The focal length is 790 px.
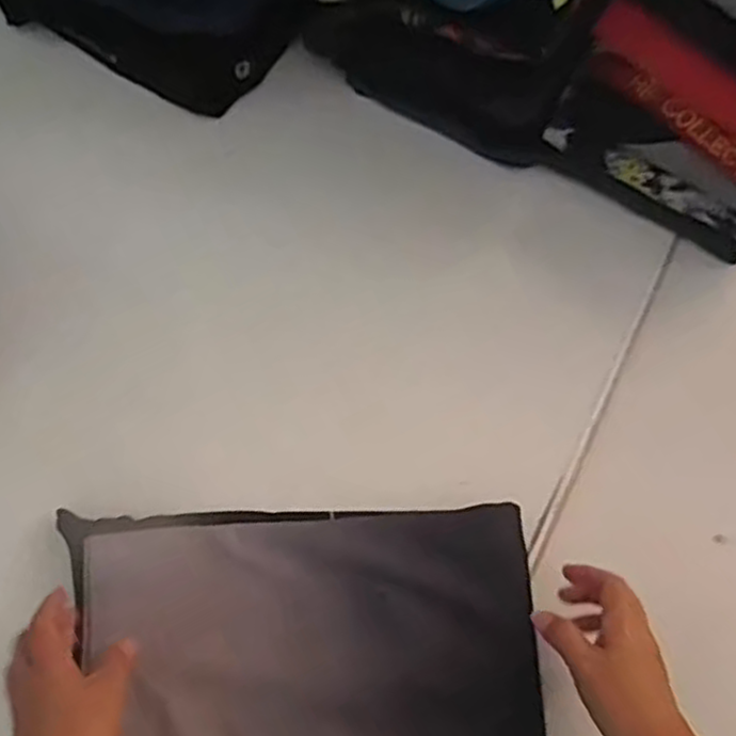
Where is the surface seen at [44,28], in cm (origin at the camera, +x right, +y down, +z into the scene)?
(-28.5, -28.9, 71.1)

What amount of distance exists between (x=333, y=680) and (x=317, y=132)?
1.610 ft

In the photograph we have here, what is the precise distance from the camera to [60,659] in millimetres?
446

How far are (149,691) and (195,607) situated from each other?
0.205 feet

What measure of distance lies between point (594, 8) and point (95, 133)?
422mm

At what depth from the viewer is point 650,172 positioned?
2.176 feet

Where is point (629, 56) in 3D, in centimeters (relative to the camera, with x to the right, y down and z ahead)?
(19.2, -22.7, 64.6)

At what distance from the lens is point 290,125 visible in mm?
753

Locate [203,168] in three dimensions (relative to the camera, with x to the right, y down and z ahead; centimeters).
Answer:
(-15.8, -18.0, 75.6)

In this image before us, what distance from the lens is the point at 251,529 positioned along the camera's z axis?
1.804 ft

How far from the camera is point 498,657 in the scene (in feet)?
1.753

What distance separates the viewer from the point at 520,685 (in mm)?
533

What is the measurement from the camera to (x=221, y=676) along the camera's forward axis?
0.503 m

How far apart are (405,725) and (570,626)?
12.9 cm

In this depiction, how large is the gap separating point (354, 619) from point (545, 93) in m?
0.433

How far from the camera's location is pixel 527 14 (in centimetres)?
60.1

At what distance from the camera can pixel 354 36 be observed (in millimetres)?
687
